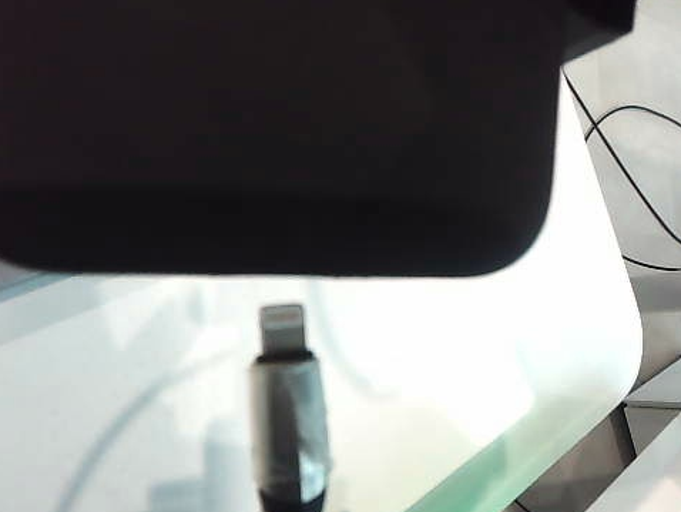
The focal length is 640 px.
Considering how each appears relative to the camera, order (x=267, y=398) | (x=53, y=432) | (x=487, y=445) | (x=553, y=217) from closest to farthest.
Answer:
(x=267, y=398) → (x=53, y=432) → (x=487, y=445) → (x=553, y=217)

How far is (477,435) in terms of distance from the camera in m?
0.328

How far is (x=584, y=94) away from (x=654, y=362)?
704 millimetres

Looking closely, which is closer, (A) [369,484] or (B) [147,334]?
(B) [147,334]

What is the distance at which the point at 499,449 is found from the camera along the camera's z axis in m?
0.335

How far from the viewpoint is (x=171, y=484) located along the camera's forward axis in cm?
23.8

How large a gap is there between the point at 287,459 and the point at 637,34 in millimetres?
1931

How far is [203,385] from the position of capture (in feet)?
0.822

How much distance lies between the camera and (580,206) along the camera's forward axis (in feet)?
1.314

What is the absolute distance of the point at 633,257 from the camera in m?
1.584

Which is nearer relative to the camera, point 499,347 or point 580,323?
point 499,347

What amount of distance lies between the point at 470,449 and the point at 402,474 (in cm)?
4.6

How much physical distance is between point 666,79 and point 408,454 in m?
1.813

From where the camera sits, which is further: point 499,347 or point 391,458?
point 499,347

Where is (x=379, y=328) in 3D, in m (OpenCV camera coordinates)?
(0.018, 0.034, 0.302)

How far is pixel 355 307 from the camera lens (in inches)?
11.68

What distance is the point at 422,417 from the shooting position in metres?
0.309

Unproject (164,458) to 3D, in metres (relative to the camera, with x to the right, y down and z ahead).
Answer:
(-0.064, 0.074, 0.238)

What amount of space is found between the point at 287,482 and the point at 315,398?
11 millimetres

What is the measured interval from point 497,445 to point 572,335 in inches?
3.50

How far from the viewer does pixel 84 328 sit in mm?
230

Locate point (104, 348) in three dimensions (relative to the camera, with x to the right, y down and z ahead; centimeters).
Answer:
(-8.3, 3.3, 23.3)

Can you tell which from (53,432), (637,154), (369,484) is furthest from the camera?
(637,154)
